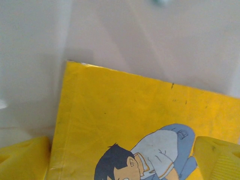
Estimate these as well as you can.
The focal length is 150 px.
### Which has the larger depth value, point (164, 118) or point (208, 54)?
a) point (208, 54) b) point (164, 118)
a

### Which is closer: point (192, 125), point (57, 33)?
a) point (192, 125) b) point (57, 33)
b

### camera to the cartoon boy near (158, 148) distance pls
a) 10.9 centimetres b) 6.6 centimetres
a

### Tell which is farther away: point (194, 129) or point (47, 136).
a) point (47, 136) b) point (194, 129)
b

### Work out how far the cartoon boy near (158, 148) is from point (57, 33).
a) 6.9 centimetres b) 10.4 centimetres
b

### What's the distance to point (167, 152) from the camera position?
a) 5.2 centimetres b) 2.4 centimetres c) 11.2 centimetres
c

